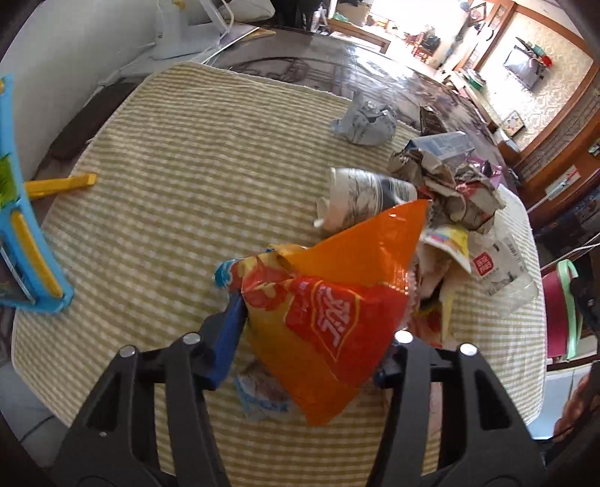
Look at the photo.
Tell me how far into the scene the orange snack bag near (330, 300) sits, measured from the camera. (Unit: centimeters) It's 8.1 cm away.
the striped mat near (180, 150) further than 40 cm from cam nope
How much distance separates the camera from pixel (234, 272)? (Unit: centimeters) About 11.8 cm.
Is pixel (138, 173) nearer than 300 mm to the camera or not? yep
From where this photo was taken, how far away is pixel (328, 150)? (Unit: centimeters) It's roughly 23.7 cm from the lens.
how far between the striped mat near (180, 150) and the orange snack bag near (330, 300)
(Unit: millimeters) It comes to 209 mm.
